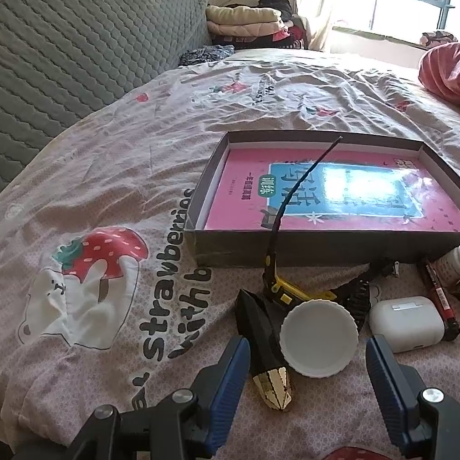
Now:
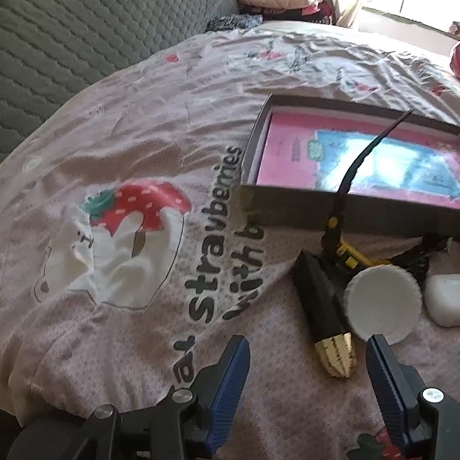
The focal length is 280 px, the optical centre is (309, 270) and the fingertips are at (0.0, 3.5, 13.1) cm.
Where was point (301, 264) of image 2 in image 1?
[240, 303]
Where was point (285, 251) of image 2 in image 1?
[231, 291]
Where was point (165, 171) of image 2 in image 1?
[128, 217]
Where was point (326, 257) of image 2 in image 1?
[265, 294]
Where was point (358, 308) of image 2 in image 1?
[292, 343]
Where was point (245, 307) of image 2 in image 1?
[189, 346]
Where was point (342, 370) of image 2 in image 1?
[277, 402]
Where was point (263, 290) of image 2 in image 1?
[204, 330]
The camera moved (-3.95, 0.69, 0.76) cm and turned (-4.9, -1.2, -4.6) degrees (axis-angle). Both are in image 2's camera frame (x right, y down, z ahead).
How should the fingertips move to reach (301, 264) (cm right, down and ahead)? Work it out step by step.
In image 1: (240, 303)
Lens distortion: small
Corrected for the turn = (240, 303) rotated by (4.9, 1.2, 4.6) degrees = (245, 273)
Parallax in x = 245 - 301 = -56 px
Pixels from centre = 245 - 309 = -64 px
Depth = (focal length * move right - pixels from centre * move ahead) / parallax = (280 * (-3.95) - (-64) * 0.76) / (-56) = (-1106 - (-48.64)) / (-56) = -1057.36 / (-56) = 18.9 cm
Right of the camera = (x - centre x) * depth / focal length = (301 - 309) * 18.9 / 280 = -0.5 cm
Down from the camera = (y - centre y) * depth / focal length = (264 - 270) * 18.9 / 280 = -0.4 cm
From the fingertips = (right, down, depth) - fingertips = (-0.5, -0.4, 18.9) - (0.0, 3.5, 13.1) = (-0.5, -3.9, 5.8) cm
Is that point where the fingertips would close? no
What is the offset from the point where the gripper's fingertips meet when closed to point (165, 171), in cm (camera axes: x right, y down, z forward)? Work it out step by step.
In image 1: (128, 217)
Lens distortion: too large to triangulate
Estimated depth ~ 24.9 cm
Right of the camera ~ -15.0 cm
Down from the camera ~ -10.2 cm
From the fingertips = (right, down, depth) - fingertips = (-15.0, -10.2, 24.9) - (0.0, 3.5, 13.1) = (-15.0, -13.7, 11.8) cm
Is that point where the fingertips would close? no
